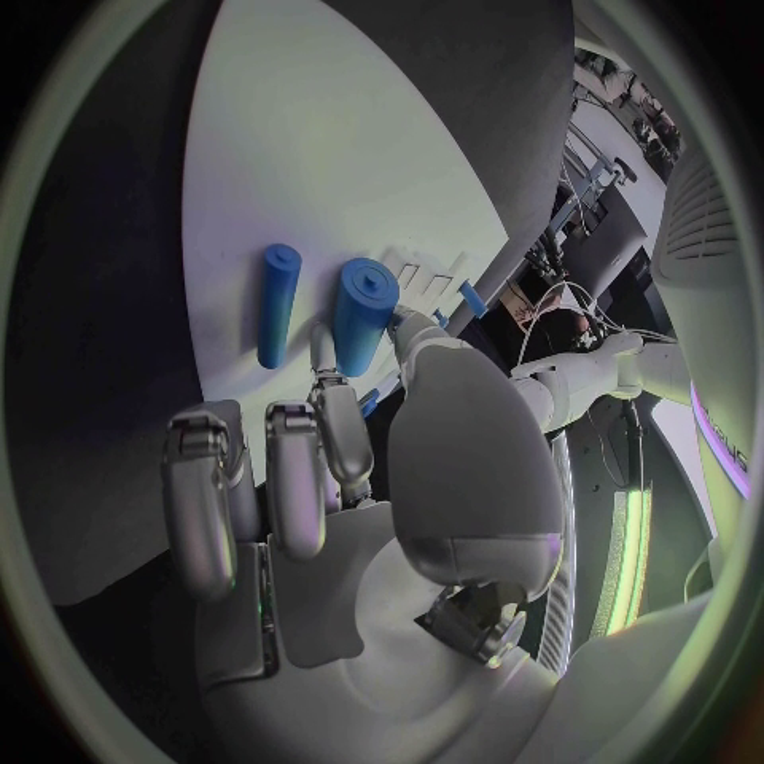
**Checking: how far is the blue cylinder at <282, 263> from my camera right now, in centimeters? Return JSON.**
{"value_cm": 6.9}

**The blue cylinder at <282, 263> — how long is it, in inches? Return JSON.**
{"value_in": 1.9}

